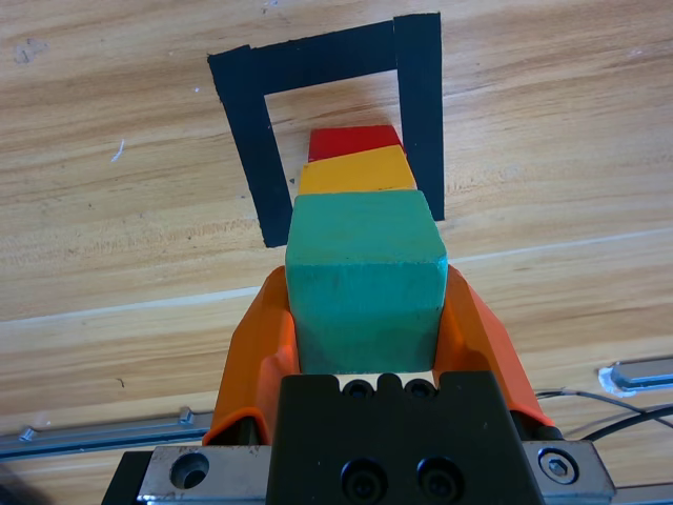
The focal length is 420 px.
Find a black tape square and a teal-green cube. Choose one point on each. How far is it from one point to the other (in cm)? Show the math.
Black tape square: at (258, 126), depth ≈ 20.0 cm
Teal-green cube: at (364, 285), depth ≈ 10.7 cm
Offset in the image plane ≈ 8.3 cm
Depth offset = 20.0 − 10.7 = 9.3 cm
Straight-line distance = √(offset in the image plane² + depth offset²) = √(8.3² + 9.3²) = 12.5 cm
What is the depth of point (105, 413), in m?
0.327
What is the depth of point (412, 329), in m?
0.115
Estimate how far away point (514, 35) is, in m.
0.179
